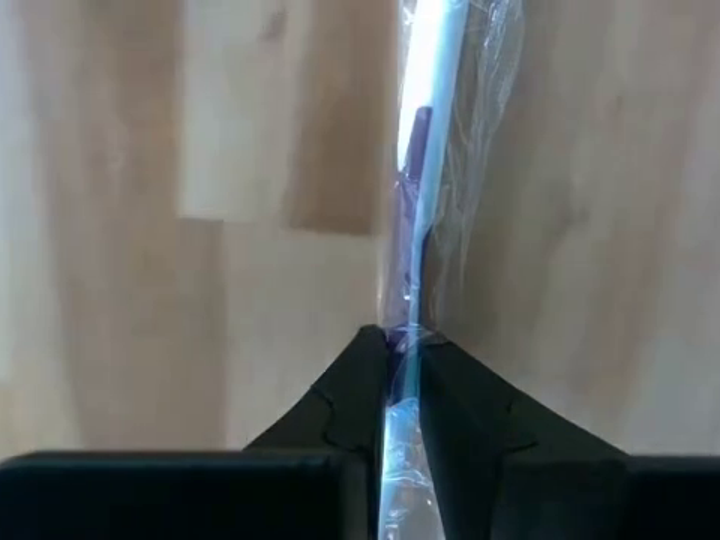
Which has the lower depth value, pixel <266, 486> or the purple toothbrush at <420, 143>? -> pixel <266, 486>
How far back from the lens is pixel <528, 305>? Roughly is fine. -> approx. 0.10 metres
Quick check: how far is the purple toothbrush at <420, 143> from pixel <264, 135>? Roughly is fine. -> approx. 0.03 metres
